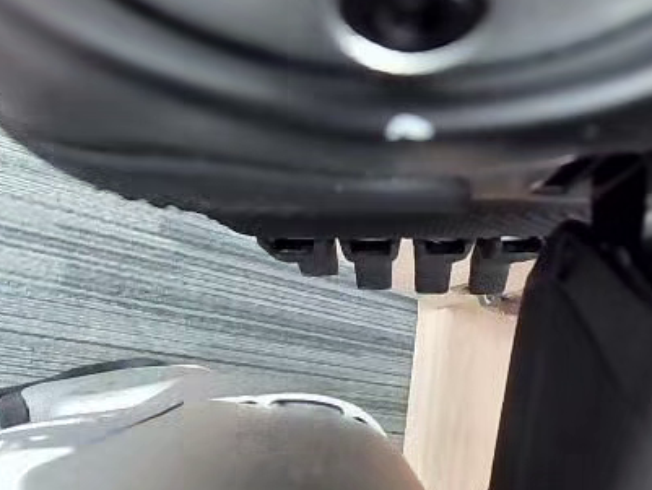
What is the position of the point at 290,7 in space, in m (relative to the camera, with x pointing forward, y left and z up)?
(0.046, 0.003, 0.020)

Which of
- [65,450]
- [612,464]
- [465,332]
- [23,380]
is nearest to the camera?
[612,464]

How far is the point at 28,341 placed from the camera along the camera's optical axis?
572mm

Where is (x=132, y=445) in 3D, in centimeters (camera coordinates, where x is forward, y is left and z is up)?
(7.2, 2.7, -2.8)

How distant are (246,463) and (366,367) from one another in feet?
2.157

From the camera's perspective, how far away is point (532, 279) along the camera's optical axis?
0.063 m

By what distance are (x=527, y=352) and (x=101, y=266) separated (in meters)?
0.618

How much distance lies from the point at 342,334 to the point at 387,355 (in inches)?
3.20

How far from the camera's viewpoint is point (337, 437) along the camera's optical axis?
80 mm

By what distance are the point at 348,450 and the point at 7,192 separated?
0.624 m

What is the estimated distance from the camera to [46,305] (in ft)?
1.920

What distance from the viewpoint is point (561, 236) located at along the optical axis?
5.7 cm

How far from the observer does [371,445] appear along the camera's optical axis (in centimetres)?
8.6

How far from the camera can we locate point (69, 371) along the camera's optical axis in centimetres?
57.7

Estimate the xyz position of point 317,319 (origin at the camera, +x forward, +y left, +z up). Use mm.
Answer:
(692, 10, -108)

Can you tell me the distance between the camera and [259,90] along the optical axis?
5.1cm

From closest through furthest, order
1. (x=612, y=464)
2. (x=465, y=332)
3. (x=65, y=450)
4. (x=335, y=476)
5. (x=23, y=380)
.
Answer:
1. (x=612, y=464)
2. (x=335, y=476)
3. (x=65, y=450)
4. (x=23, y=380)
5. (x=465, y=332)

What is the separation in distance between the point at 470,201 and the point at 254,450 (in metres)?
0.048

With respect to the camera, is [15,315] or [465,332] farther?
[465,332]

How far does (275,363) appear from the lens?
25.90 inches

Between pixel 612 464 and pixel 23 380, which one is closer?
pixel 612 464

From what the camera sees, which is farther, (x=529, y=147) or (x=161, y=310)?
(x=161, y=310)

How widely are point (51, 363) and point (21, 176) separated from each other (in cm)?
20.5
